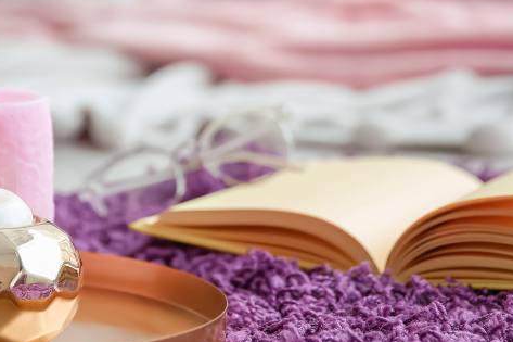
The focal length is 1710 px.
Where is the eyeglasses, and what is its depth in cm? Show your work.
Pixel: (205, 151)
Edges: (79, 192), (290, 134)
Size in pixels = sqrt((290 - 79)^2 + (192 - 134)^2) = 219 px
Physical size: about 14.0 cm
Distance = focal length * physical size / size in pixels = 1710 * 14.0 / 219 = 109.3 cm
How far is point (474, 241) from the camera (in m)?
0.886
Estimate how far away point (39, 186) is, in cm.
90.9
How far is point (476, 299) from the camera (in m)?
0.858
